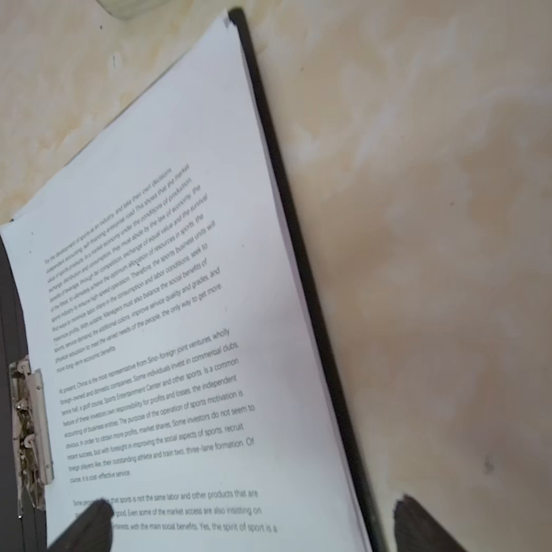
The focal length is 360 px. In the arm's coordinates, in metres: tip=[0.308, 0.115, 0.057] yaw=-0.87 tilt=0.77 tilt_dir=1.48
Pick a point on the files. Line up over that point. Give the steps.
Files: at (185, 328)
Going straight down, the gripper lands at: (321, 462)
Error right in the picture ≈ -0.069 m
Error up in the picture ≈ 0.049 m
Picture right, in the arm's axes = (cos(yaw), sin(yaw)) = (cos(-0.87), sin(-0.87)) = (0.645, -0.764)
Picture up, in the arm's axes = (-sin(yaw), cos(yaw)) = (0.764, 0.645)
Move = error right × picture right + error up × picture up = -0.069 × (0.645, -0.764) + 0.049 × (0.764, 0.645) = (-0.007, 0.084) m
Goal = tip + move = (0.308, 0.115) + (-0.007, 0.084) = (0.301, 0.199) m
Distance to move = √((-0.007)² + 0.084²) = 0.084 m
Lined up before the move (within 0.02 m)? 0.084 ≥ 0.02, so no
